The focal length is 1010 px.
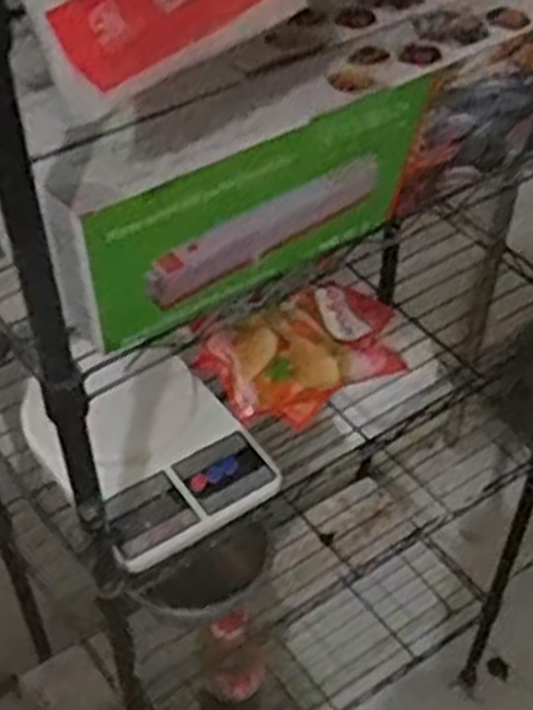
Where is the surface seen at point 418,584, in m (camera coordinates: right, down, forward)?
(0.235, 0.356, 1.526)

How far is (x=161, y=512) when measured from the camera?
0.789 meters

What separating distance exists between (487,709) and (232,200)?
1.059 meters

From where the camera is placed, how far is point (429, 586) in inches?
60.11

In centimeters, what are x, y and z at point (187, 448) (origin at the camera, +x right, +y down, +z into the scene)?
(-6.4, 7.7, 81.6)

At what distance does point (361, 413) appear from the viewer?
112.1 centimetres

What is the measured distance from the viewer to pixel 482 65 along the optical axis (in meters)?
0.675

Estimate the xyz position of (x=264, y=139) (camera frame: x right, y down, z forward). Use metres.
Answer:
(-0.001, -0.123, 0.612)

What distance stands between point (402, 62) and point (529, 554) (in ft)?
3.621

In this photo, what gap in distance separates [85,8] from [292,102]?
0.699 ft

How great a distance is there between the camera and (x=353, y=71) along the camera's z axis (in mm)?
657

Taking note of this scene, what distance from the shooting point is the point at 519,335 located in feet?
3.467

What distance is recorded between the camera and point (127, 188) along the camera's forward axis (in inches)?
22.70

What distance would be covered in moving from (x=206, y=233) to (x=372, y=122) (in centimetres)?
12.6

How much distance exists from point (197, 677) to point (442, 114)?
2.490 ft

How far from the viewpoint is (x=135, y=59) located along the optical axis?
45.8 cm

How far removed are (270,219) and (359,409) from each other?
0.509m

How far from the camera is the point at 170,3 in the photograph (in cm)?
45.8

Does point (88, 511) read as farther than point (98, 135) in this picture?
Yes
